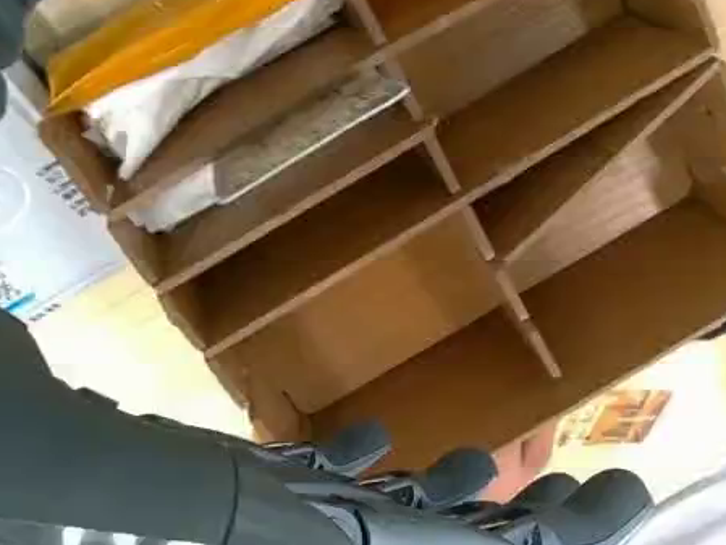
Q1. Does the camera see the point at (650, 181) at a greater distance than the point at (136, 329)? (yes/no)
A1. No

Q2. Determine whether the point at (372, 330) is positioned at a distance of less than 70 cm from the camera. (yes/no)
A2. Yes

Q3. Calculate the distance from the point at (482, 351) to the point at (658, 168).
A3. 10.4 cm

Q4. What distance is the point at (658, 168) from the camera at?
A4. 27.7 cm

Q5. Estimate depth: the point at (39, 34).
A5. 26.8 cm

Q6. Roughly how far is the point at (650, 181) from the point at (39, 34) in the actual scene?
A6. 23.7 cm

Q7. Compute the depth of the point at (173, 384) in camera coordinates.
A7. 36.6 cm

